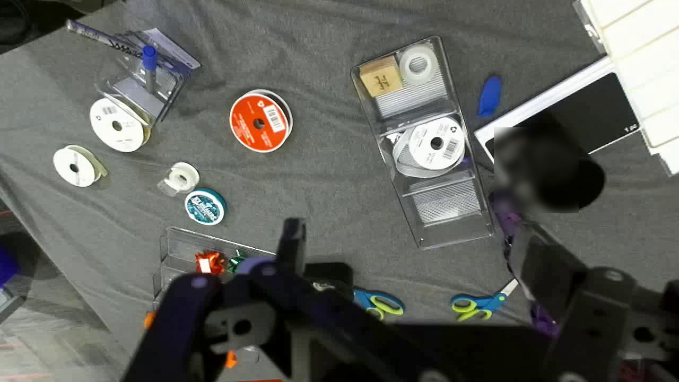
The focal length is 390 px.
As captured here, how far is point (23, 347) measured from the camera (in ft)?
7.307

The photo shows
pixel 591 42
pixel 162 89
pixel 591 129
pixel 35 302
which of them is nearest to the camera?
pixel 591 42

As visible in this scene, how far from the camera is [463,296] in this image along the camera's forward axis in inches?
30.93

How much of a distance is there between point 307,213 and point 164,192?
295 millimetres

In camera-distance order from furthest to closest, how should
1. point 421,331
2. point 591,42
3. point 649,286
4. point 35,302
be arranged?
point 35,302 > point 649,286 > point 591,42 > point 421,331

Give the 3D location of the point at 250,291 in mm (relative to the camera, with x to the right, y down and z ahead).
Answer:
(-26, 28, 111)

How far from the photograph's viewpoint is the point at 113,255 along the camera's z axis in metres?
0.907

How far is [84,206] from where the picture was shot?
0.838m

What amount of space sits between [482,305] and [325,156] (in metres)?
0.434

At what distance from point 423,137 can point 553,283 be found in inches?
19.21

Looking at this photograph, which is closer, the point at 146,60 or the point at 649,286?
the point at 146,60

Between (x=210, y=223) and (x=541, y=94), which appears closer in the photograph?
(x=541, y=94)

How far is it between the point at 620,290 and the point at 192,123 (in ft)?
2.275

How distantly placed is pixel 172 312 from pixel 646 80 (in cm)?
66.9

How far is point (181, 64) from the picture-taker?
0.623 meters

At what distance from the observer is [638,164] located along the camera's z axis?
0.604m

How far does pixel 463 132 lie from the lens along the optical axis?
23.80 inches

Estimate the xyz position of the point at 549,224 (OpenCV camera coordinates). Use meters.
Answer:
(0.368, 0.055, 0.683)

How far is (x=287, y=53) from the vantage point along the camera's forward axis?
0.602 m

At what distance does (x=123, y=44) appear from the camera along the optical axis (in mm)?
588

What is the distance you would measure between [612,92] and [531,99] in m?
0.104

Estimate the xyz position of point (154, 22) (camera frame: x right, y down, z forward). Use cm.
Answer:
(-29.0, -26.8, 61.0)

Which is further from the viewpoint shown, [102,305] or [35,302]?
[35,302]
